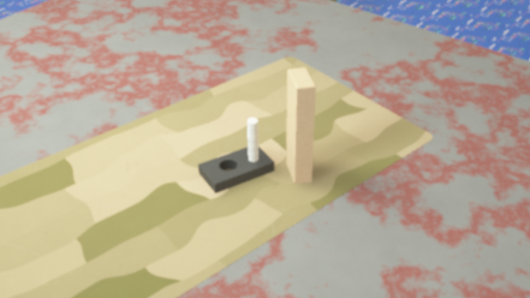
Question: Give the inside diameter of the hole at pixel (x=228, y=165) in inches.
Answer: 0.9

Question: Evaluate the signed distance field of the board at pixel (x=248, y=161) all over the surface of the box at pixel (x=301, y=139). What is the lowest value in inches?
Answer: 0.7

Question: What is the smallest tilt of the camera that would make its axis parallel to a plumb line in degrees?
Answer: 53

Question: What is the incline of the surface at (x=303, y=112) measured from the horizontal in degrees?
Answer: 90

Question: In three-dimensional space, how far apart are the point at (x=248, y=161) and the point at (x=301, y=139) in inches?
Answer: 3.3

